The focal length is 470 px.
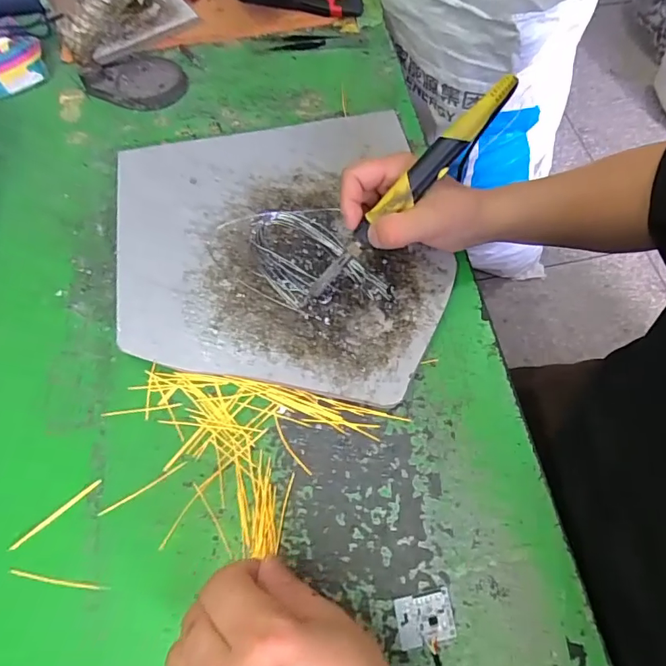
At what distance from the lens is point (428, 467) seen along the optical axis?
0.321 m

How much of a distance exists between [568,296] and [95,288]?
102.1 centimetres

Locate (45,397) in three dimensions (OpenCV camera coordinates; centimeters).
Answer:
(-19.1, 4.1, 37.7)

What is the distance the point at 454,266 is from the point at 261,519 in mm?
223

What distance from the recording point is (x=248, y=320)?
1.209 ft

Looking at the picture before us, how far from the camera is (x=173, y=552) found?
1.060ft

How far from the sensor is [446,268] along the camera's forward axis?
367 millimetres

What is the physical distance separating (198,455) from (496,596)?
207mm

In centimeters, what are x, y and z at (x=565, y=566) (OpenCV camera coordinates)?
(14.6, 14.3, 28.5)

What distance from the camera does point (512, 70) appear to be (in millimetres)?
492

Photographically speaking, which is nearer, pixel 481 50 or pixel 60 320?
pixel 60 320

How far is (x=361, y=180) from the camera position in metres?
0.323

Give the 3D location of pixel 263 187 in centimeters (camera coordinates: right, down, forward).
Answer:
(-5.5, -12.9, 41.9)

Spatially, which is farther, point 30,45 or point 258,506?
point 30,45

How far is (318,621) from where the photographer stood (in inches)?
9.72

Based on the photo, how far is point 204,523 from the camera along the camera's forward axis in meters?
0.326

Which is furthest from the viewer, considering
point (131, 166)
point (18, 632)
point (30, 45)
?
point (30, 45)

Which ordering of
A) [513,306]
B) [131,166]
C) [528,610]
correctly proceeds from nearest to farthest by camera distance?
[528,610], [131,166], [513,306]

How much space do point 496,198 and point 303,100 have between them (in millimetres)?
255

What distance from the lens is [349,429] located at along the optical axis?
0.338m

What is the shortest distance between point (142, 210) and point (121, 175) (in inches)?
1.82

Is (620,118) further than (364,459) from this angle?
Yes

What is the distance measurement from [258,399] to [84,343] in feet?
0.460
